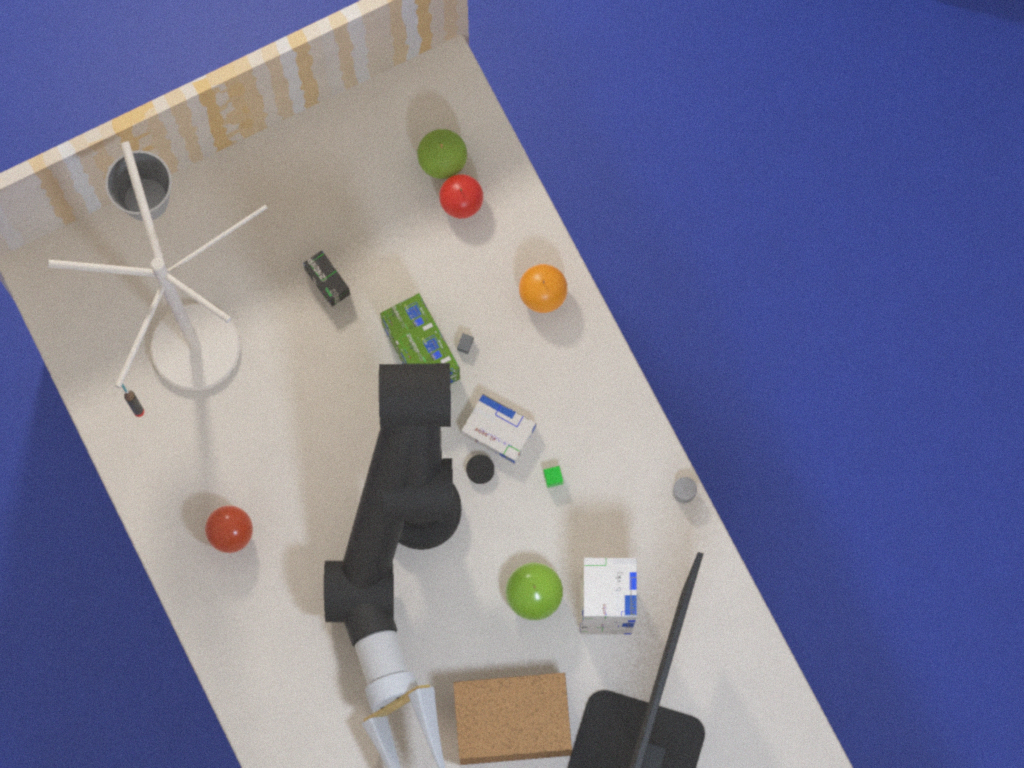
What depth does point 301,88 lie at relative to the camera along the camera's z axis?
4.083 m

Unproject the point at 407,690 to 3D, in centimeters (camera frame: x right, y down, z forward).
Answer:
(-14.1, 41.4, 388.9)

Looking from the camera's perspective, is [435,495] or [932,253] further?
[932,253]

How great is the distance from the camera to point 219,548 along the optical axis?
13.095ft

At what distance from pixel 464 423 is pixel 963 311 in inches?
41.77

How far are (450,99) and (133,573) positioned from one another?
3.283 ft

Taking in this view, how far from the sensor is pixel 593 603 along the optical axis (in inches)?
150.84

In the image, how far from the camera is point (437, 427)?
3817 mm

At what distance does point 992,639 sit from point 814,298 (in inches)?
24.69

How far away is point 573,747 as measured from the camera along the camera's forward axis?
397.0cm

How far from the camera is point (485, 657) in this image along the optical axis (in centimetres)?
400.5

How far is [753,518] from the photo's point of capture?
4663 mm

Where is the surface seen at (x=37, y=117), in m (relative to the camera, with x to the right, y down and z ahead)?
(-0.793, -0.445, 4.806)

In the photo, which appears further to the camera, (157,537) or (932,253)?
(932,253)

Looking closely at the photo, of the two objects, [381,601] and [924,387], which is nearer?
[381,601]

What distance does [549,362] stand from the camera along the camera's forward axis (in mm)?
4096

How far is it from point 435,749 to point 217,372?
636 millimetres

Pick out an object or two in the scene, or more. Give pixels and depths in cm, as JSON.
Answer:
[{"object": "box", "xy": [608, 596], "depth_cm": 383.3}]
